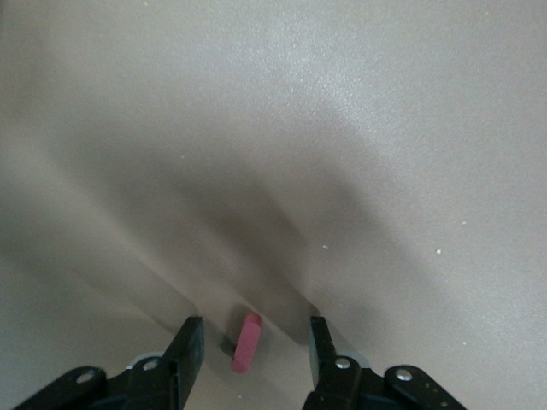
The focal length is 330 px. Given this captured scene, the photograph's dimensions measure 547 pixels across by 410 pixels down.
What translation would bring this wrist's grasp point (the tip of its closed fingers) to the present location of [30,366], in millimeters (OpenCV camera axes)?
(-113, 16, 0)

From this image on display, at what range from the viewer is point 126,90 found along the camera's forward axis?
134 mm

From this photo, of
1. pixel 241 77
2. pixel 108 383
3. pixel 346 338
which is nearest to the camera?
pixel 108 383

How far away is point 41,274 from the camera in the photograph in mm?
153

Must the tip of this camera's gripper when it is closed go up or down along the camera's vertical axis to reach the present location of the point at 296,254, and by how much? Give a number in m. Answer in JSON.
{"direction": "up", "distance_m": 0.042}

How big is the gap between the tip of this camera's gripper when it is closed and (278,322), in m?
0.02

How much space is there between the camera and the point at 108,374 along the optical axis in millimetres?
165

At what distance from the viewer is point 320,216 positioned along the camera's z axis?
144mm

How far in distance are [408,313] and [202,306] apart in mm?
96

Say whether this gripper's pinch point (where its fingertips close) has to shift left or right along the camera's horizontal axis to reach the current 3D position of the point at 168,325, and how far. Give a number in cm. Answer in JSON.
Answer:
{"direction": "left", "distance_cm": 4.1}

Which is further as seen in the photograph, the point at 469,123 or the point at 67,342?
the point at 67,342

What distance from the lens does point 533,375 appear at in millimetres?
158

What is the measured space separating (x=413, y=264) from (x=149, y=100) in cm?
13.3

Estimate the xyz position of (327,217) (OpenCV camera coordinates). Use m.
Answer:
(0.022, 0.004, 0.144)

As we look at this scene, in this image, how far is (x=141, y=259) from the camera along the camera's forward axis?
0.15 metres

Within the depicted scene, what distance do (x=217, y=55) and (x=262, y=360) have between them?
139 mm

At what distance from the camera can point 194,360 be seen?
0.14 metres

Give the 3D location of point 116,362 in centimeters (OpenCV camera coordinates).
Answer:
(-7.9, 7.6, 16.3)

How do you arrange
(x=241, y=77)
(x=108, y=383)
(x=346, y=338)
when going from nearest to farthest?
(x=108, y=383) → (x=241, y=77) → (x=346, y=338)

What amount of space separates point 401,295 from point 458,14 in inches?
4.61

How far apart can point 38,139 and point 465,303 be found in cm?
20.2

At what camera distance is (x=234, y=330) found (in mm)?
158

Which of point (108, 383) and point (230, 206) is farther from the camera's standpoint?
point (230, 206)

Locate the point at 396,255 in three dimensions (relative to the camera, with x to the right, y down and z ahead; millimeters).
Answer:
(53, 21, 147)

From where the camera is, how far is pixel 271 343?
0.520 feet
